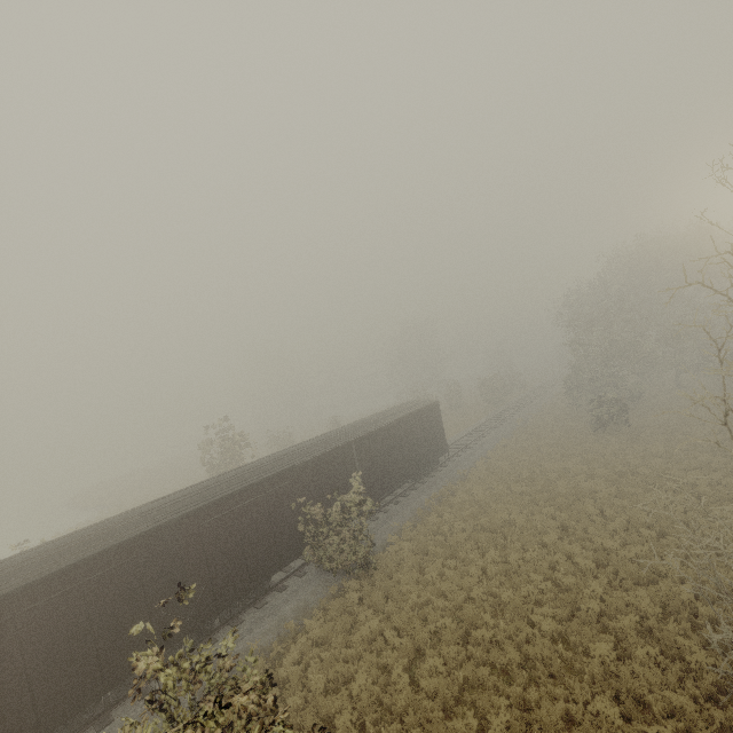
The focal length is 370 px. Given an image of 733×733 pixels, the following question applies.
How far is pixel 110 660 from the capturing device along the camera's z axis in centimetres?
1002

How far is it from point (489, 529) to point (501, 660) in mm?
7579

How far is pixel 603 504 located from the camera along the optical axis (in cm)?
1711

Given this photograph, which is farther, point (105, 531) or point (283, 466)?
point (283, 466)

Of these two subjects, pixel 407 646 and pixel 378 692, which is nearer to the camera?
pixel 378 692

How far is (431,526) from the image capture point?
1817 cm

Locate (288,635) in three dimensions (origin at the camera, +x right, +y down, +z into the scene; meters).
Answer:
(-2.75, 9.41, 12.84)

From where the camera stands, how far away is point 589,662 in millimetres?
9805

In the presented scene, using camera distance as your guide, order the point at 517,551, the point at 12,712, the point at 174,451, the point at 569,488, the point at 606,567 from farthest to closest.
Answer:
the point at 174,451 → the point at 569,488 → the point at 517,551 → the point at 606,567 → the point at 12,712

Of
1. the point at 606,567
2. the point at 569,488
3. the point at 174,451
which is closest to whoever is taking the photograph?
the point at 606,567

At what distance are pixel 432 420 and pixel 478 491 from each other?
536cm

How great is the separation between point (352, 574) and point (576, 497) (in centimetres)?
1181

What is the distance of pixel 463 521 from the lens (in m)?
18.4

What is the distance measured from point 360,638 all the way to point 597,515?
473 inches

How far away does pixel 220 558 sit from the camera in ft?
41.5

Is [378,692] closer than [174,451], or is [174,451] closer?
[378,692]

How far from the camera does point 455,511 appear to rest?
19703 millimetres

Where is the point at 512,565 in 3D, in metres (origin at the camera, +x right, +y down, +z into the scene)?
(5.64, 7.68, 14.16)
